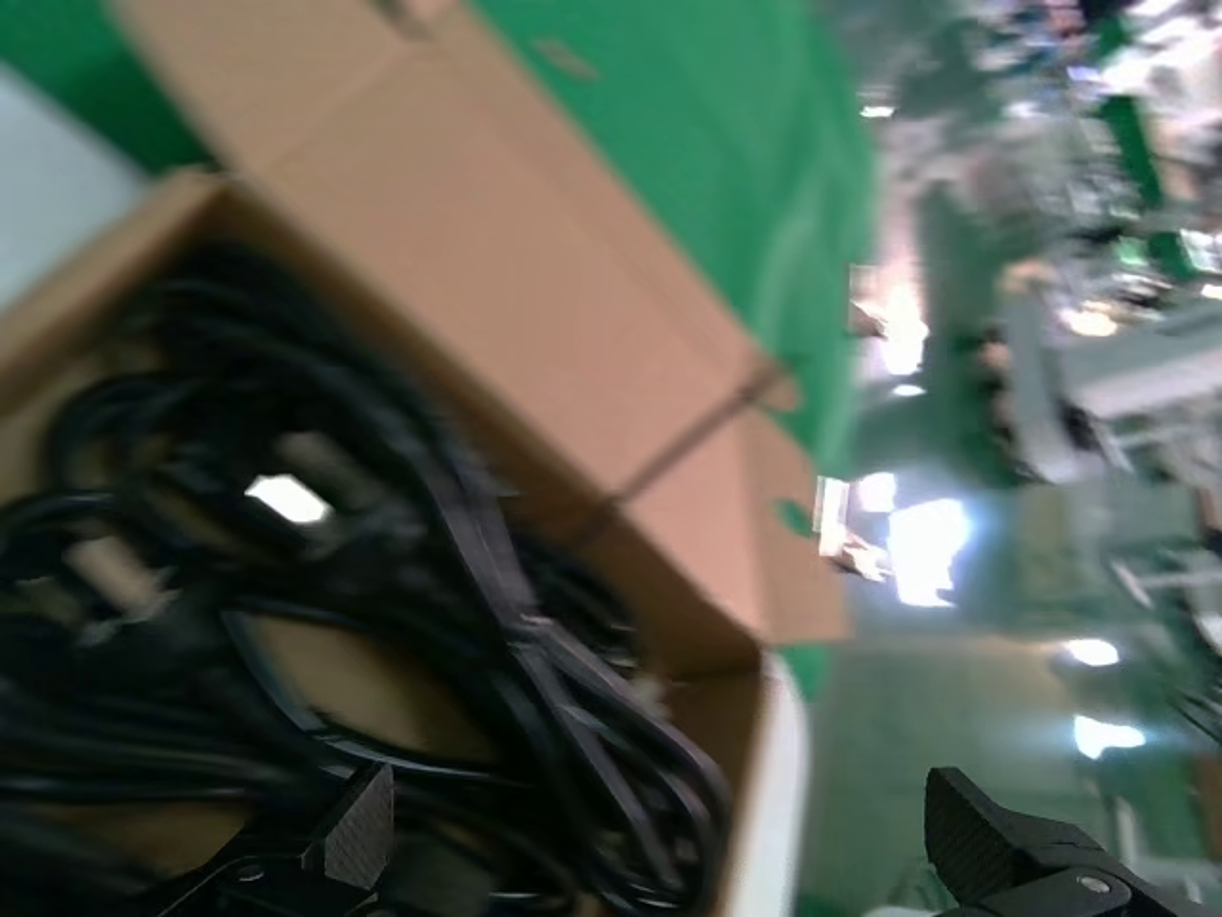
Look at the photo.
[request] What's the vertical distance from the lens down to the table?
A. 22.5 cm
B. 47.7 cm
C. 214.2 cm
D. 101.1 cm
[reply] A
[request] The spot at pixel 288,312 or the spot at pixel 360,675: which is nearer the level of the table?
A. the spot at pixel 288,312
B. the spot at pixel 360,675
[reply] B
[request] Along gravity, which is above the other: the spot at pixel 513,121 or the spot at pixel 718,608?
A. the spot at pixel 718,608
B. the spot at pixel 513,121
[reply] A
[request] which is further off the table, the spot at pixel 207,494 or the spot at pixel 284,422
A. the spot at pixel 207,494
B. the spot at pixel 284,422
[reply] B
